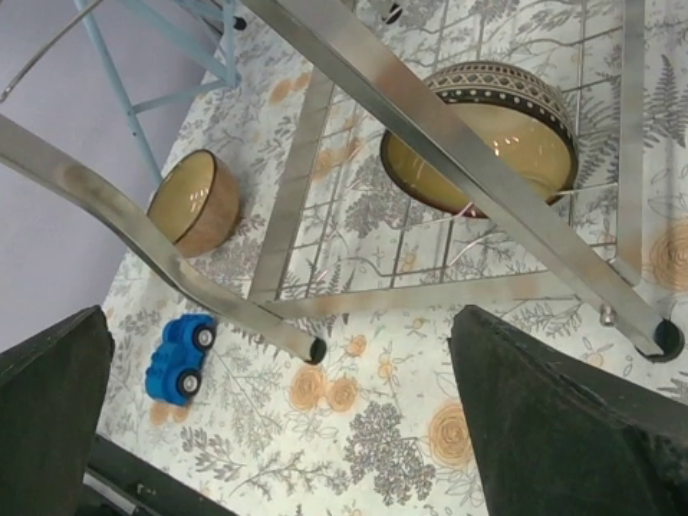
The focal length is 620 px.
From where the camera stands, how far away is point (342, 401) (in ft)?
1.587

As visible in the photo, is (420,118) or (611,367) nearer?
(420,118)

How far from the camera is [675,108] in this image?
40.7cm

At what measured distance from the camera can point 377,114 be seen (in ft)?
0.678

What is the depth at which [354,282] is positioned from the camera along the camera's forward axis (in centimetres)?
53.4

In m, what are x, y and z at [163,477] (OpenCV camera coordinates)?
(-0.177, 0.214, 0.595)

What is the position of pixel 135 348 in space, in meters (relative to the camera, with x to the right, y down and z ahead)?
(-0.254, 0.110, 0.737)

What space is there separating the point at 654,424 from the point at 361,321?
0.428 meters

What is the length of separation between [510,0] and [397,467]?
0.404 meters

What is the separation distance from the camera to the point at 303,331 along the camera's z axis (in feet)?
1.799

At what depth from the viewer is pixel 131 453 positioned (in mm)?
648

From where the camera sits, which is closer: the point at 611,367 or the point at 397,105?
the point at 397,105

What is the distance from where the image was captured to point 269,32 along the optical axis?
878mm

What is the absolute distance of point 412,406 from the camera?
43.9 cm

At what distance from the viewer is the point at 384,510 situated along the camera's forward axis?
0.418 meters

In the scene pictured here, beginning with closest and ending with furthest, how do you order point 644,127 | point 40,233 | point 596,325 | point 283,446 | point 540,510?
point 540,510, point 596,325, point 644,127, point 283,446, point 40,233

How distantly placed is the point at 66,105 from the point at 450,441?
2.432ft

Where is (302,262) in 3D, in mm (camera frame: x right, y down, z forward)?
(-41, 4, 593)

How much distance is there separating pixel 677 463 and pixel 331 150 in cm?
59.1

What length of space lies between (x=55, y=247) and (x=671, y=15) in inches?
30.66

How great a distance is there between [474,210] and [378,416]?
0.527 feet

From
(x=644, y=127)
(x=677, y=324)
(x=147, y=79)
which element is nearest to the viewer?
(x=677, y=324)

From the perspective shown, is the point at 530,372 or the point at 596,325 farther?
the point at 596,325
